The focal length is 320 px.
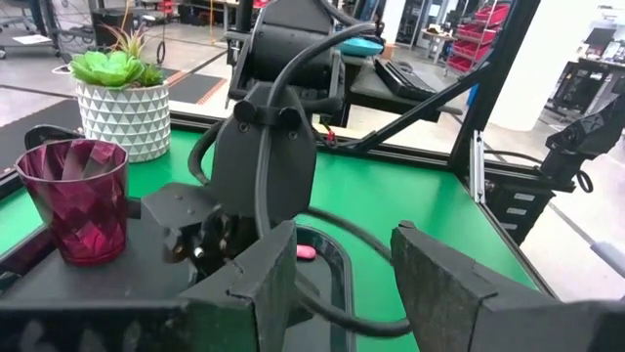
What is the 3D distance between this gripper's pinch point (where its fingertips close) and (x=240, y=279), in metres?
0.052

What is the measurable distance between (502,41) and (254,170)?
600mm

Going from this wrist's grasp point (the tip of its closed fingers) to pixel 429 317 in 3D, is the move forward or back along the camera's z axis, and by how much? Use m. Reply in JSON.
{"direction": "back", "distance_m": 0.034}

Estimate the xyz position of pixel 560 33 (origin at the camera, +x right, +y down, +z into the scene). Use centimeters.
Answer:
(248.0, -147.2, 316.8)

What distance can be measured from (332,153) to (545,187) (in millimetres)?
519

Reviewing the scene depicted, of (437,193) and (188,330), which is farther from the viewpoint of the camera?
(437,193)

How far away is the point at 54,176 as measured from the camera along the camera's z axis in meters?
0.357

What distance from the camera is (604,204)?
273.4 cm

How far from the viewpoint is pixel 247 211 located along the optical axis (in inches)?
7.97

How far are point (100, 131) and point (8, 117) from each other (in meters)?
2.870

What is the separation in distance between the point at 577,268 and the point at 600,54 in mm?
3498

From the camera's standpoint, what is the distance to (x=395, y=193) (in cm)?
62.8

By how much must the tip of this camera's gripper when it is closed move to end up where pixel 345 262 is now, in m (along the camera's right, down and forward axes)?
(0.028, 0.086, 0.291)

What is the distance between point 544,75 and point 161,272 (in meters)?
4.193

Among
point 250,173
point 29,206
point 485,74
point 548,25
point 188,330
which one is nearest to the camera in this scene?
point 188,330

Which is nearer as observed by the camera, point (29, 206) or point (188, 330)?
point (188, 330)

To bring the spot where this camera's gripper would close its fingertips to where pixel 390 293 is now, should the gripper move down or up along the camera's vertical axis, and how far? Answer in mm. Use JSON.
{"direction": "down", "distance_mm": 125}

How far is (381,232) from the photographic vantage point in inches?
19.94

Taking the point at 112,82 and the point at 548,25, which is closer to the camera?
the point at 112,82

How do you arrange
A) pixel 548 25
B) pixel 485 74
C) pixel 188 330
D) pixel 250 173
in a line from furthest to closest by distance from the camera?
pixel 548 25 > pixel 485 74 > pixel 250 173 > pixel 188 330

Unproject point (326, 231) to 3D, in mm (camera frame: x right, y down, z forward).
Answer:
(17, 80, 487)

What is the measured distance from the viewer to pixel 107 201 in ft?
1.119

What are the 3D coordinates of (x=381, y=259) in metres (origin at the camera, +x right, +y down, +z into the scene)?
(0.094, 0.115, 0.452)

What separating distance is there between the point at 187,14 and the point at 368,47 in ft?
17.453

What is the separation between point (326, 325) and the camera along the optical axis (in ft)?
1.127

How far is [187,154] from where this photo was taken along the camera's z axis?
0.651 m

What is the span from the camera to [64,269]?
350 mm
